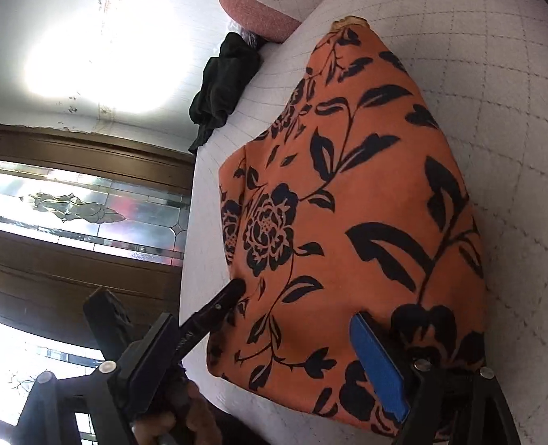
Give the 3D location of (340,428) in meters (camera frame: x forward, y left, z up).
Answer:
(0.118, -0.046, -0.134)

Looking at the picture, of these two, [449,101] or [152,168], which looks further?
[152,168]

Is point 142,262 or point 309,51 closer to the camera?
point 309,51

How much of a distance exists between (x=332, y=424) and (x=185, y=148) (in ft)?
4.28

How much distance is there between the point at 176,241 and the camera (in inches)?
42.33

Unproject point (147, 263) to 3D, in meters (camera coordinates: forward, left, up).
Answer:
(0.970, 0.545, -0.170)

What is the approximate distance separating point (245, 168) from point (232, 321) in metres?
0.16

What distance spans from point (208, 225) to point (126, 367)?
1.483 feet

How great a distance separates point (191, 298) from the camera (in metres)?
0.51

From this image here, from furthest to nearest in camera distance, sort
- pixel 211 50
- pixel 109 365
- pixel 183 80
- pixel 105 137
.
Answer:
pixel 105 137
pixel 183 80
pixel 211 50
pixel 109 365

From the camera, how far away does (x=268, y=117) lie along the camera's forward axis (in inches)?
14.70

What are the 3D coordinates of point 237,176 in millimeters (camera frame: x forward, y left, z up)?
(269, 40, 51)

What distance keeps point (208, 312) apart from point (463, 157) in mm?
233

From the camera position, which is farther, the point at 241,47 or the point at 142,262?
the point at 142,262

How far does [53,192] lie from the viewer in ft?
2.69

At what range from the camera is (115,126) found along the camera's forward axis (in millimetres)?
1043

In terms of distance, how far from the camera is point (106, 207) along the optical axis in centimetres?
95.5

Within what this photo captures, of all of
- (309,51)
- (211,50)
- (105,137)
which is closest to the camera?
(309,51)

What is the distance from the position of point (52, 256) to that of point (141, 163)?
62.1cm

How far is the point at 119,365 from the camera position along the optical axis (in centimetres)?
6.3

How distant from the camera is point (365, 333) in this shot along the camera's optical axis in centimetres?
9.5

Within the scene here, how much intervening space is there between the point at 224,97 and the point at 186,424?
0.59m

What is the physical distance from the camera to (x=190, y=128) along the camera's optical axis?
1156 millimetres
